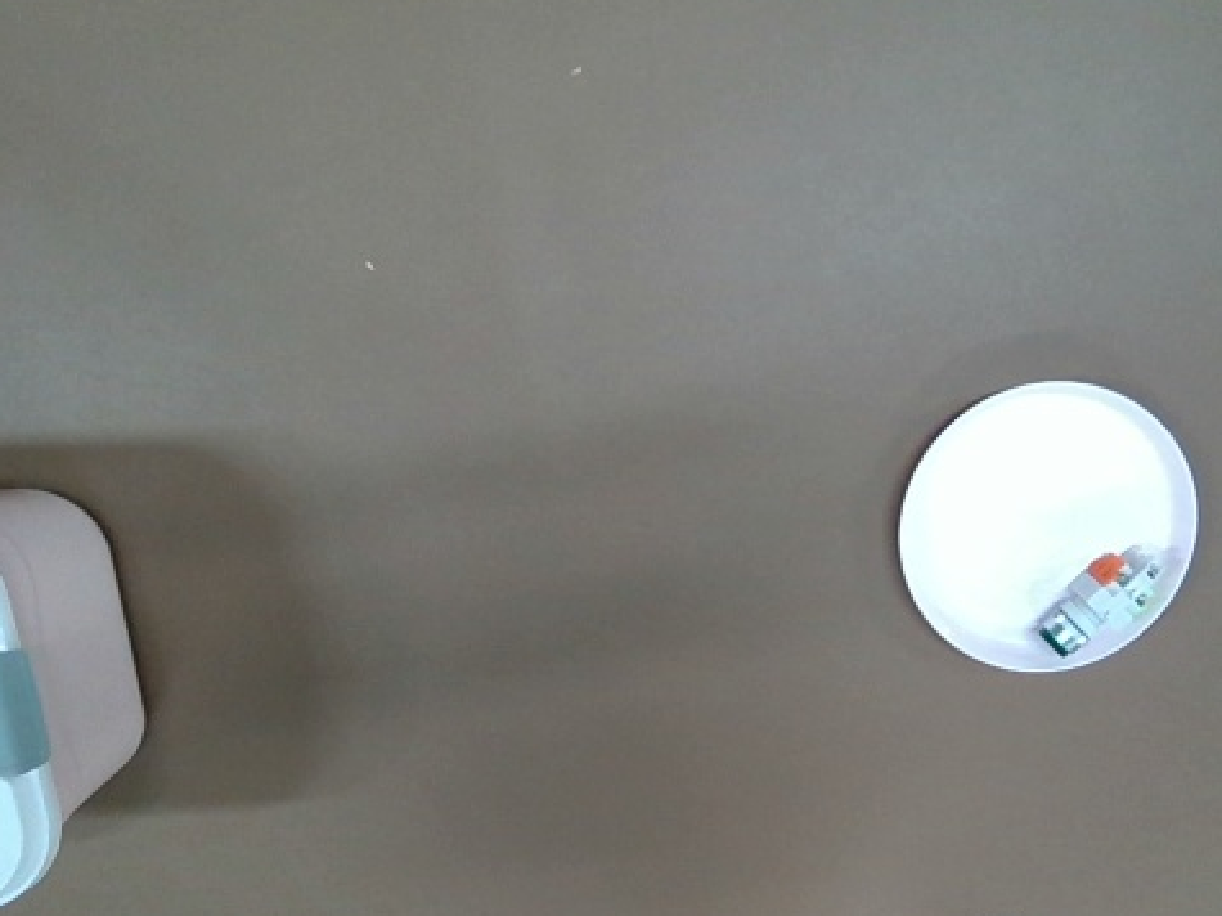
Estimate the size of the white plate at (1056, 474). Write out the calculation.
Real size ~ 18.5 cm
Opposite edges: (940, 634), (1155, 420)
Apparent size = sqrt((1155 - 940)**2 + (634 - 420)**2) = 303 px
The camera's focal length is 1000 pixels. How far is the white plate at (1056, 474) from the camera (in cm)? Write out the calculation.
Distance from the camera = focal length * real size / apparent size = 1000 * 18.5 / 303 = 61.1 cm
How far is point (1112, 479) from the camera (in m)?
0.619
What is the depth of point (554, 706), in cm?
66.4
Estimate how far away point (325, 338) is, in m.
0.602
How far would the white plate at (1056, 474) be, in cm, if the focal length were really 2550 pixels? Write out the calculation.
Distance from the camera = focal length * real size / apparent size = 2550 * 18.5 / 303 = 155.7 cm
